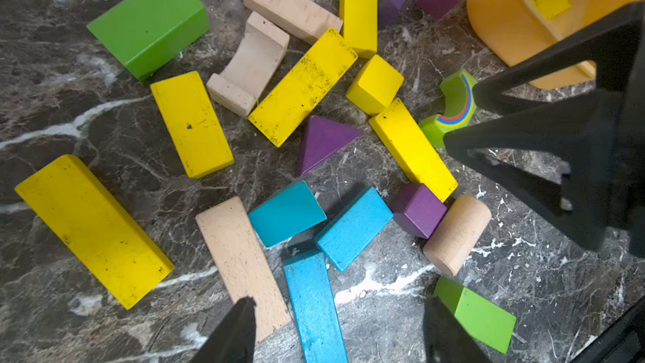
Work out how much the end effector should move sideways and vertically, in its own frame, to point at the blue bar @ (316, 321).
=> 0.6 in to the left and 4.0 in down
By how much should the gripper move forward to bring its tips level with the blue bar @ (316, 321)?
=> approx. 2.6 in
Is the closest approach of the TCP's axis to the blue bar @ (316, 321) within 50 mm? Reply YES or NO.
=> NO
